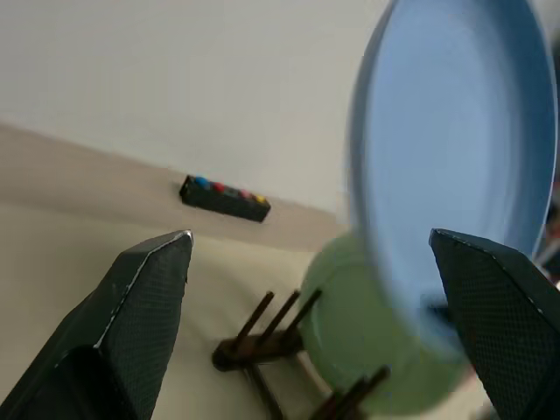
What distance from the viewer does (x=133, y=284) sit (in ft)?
0.22

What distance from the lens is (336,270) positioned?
1.222 ft

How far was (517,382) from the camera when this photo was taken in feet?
0.22

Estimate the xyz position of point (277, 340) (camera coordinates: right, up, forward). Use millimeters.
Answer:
(-3, -150, 400)

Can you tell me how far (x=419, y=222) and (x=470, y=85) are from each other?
0.10 meters

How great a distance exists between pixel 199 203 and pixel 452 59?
482mm

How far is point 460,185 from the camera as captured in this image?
0.22 m

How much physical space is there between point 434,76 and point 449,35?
0.079 ft

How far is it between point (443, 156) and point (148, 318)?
7.57 inches

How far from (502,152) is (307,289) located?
237 mm

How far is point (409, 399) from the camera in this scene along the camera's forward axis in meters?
0.31

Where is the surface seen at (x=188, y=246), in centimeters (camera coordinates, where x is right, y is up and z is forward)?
(-2.6, -1.0, 9.9)

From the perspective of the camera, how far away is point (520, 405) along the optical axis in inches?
2.60

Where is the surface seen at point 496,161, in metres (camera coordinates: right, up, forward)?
(0.159, 0.037, 0.253)

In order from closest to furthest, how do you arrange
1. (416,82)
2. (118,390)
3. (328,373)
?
(118,390), (416,82), (328,373)

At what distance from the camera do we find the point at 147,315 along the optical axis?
71mm

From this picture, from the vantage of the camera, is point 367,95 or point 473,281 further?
point 367,95

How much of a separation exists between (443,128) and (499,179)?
0.09 meters

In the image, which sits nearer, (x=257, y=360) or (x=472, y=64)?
(x=472, y=64)

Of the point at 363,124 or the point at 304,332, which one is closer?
the point at 363,124

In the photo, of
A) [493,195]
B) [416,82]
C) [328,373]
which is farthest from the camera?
[328,373]

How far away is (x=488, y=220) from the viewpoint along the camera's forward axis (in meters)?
0.25

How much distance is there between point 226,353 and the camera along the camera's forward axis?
1.114 feet
